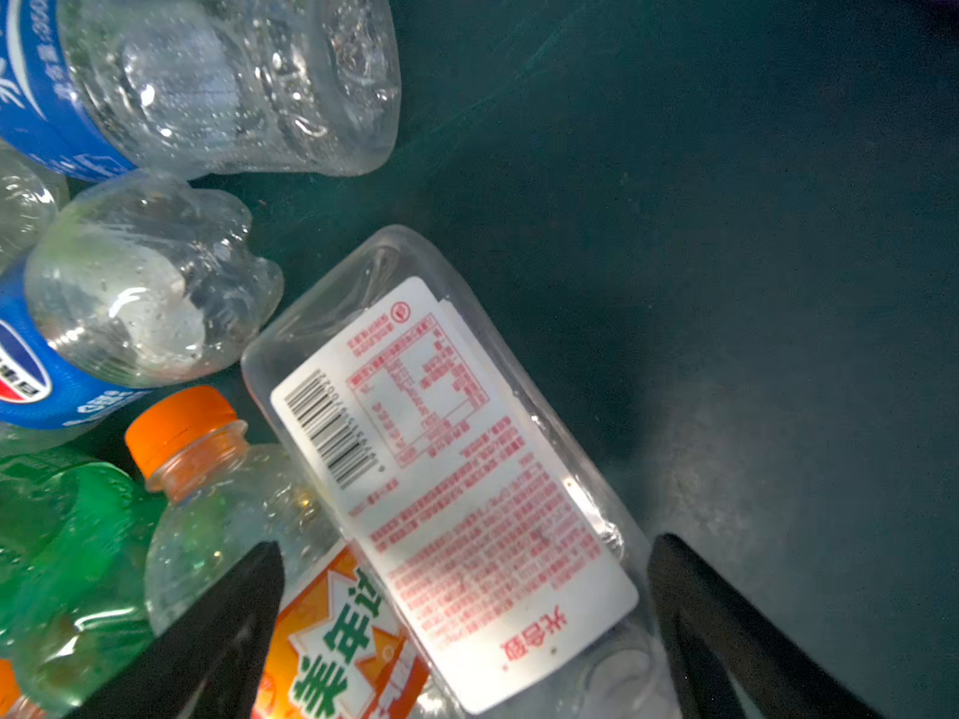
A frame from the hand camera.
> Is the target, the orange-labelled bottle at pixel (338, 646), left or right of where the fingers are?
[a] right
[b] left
b
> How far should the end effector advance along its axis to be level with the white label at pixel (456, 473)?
1.0 cm
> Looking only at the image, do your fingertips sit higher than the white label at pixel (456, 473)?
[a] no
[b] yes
a
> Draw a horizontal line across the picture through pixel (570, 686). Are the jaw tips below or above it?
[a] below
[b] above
b
